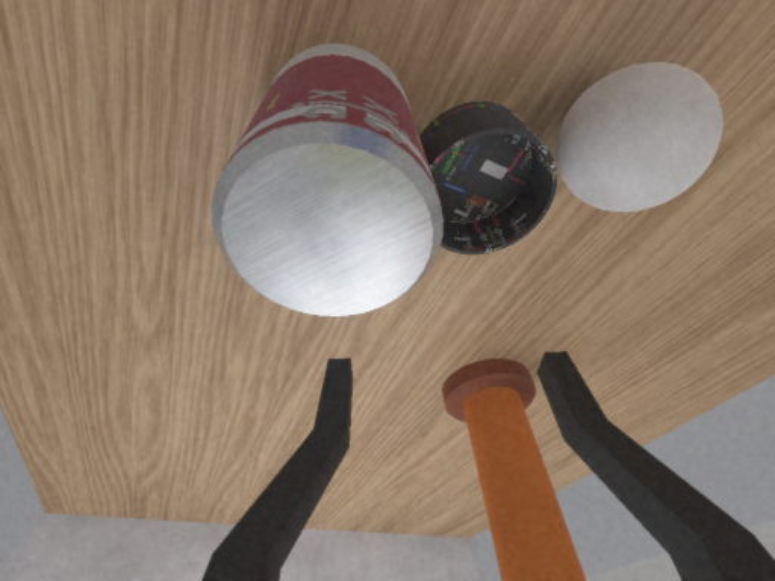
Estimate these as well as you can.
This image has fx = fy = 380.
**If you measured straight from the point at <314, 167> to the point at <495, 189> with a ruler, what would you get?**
15.0 centimetres

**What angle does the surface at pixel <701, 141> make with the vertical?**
65 deg

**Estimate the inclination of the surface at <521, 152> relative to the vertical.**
89 deg

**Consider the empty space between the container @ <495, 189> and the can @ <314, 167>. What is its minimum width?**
0.5 centimetres

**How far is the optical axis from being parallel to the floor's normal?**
43 deg

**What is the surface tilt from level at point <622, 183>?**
34 deg

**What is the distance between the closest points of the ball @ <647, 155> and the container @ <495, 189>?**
0.4 centimetres

